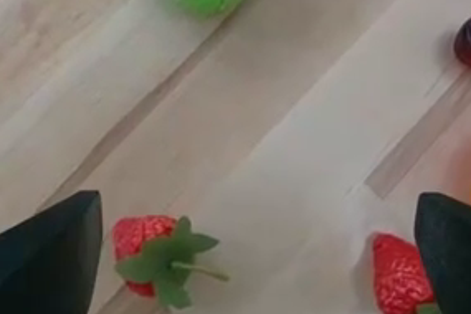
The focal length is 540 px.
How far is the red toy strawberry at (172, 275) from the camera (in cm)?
20.1
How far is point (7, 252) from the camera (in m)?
0.076
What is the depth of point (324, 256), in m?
0.227
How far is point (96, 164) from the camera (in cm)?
23.5
